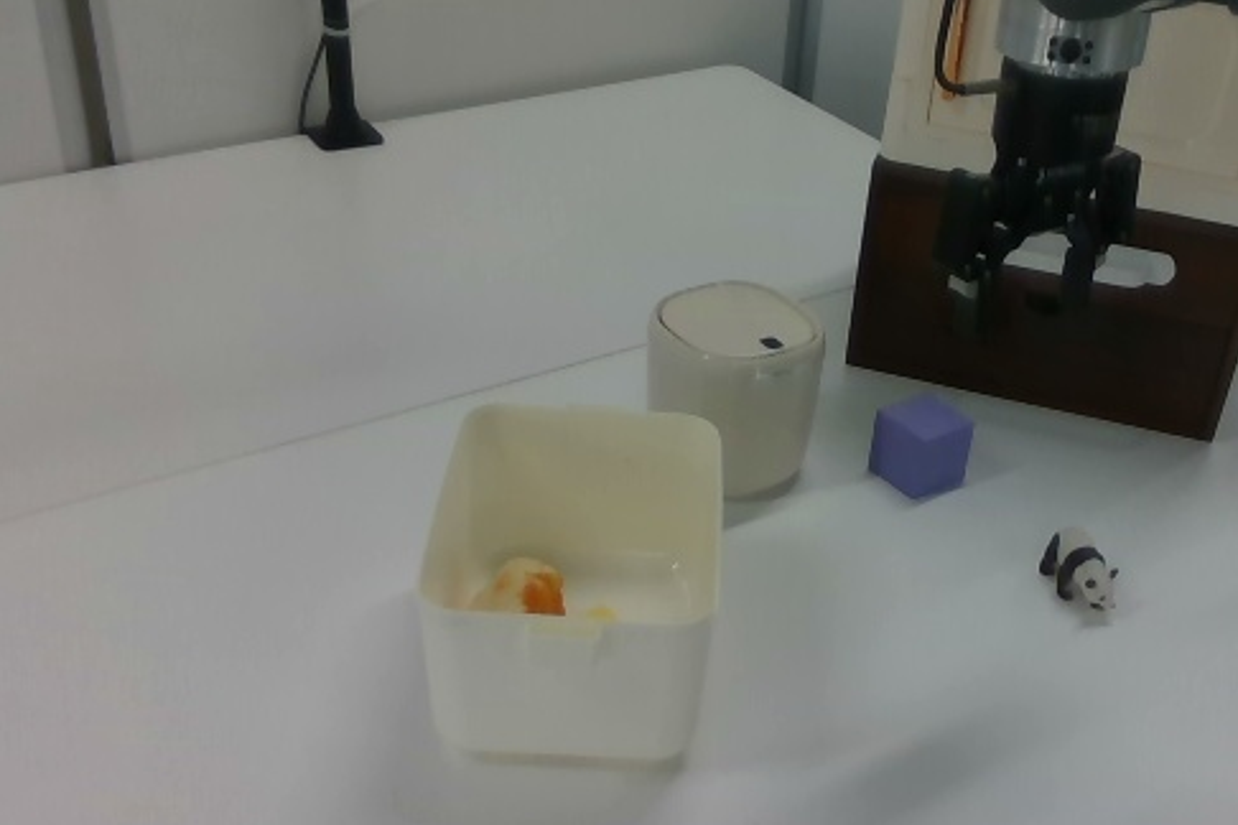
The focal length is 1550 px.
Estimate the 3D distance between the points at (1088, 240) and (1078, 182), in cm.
4.5
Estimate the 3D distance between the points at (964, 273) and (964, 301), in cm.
2.5
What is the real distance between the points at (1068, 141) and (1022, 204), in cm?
5.1
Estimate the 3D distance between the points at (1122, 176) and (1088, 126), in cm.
8.6
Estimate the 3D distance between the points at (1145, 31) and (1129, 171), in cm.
11.2
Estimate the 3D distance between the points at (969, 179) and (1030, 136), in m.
0.04
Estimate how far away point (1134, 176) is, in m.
0.98
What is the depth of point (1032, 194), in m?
0.94
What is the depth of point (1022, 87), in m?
0.91
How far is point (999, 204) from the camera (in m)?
0.95
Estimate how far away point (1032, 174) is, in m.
0.93
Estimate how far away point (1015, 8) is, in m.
0.88
